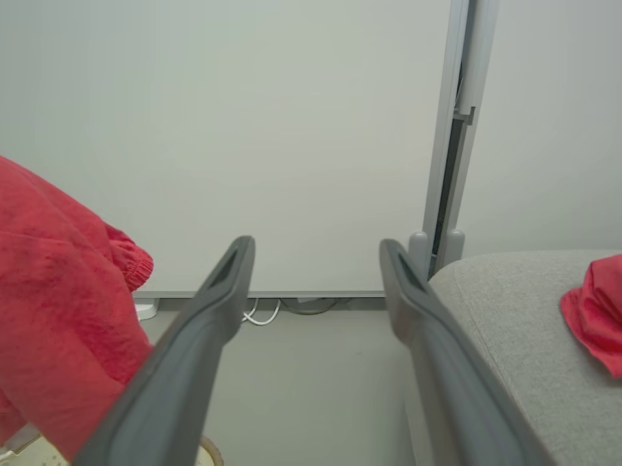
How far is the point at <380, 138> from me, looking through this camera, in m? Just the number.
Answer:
0.603
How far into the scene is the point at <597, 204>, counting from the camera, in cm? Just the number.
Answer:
64.5
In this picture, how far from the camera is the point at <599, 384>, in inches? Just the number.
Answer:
8.7
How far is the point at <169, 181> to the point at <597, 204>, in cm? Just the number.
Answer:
91.1
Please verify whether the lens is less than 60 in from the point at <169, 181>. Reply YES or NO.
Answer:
YES
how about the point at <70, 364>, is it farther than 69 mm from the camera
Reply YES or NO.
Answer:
YES
